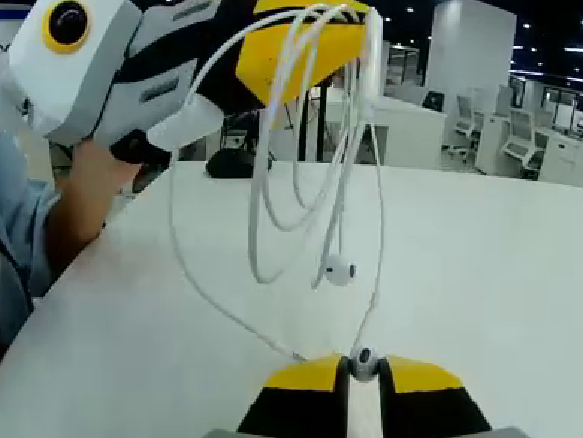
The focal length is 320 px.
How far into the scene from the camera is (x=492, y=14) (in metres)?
3.189

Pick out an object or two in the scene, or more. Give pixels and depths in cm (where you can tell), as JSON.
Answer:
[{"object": "white worktop", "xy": [529, 316], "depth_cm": 19.3}, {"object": "wired earphones", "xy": [340, 271]}]

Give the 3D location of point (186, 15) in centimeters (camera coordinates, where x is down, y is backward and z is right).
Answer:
(-9.3, -12.1, -5.5)

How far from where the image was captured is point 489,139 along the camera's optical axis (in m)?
3.242

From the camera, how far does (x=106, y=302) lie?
0.724 feet

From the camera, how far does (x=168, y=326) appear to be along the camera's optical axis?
0.668 feet

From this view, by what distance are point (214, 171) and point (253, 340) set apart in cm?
33.7

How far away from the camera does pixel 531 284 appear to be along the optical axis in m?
0.229

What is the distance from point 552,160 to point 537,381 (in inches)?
123.62

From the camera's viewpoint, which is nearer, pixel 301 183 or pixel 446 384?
pixel 446 384

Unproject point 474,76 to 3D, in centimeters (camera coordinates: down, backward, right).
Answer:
(-207.7, -359.1, 248.9)

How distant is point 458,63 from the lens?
359.1cm

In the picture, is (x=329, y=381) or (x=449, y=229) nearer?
(x=329, y=381)

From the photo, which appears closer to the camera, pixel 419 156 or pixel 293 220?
pixel 293 220

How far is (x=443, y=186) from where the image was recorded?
0.475 metres

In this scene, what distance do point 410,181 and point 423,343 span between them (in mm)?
352

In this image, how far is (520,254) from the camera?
0.908ft

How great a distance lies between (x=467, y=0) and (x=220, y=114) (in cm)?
500.3
